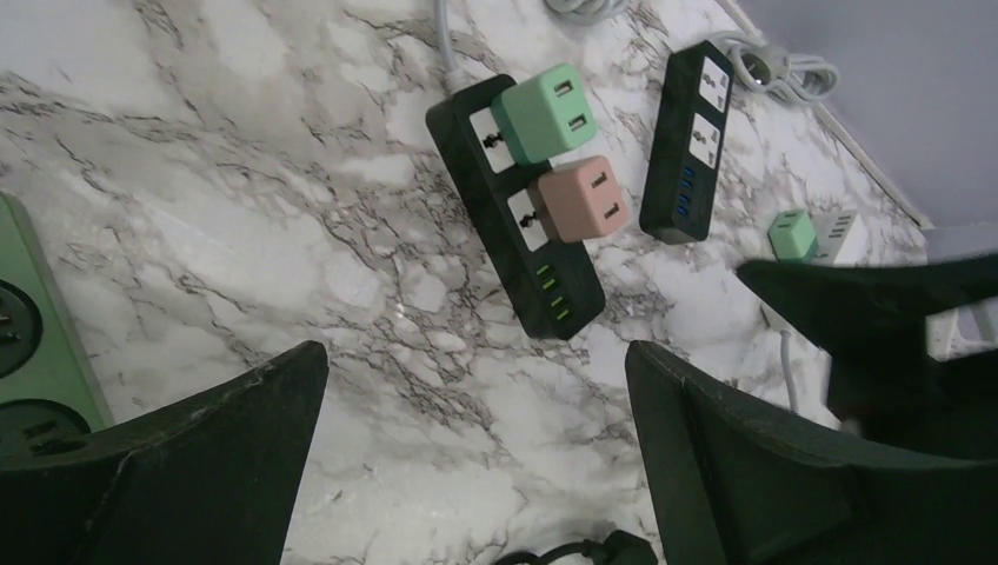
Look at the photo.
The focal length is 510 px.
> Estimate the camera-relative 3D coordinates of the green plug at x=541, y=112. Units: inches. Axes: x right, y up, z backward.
(0.7, 3.5, -10.0)
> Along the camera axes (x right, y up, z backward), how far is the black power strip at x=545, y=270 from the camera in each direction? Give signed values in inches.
(1.0, 0.4, -12.0)
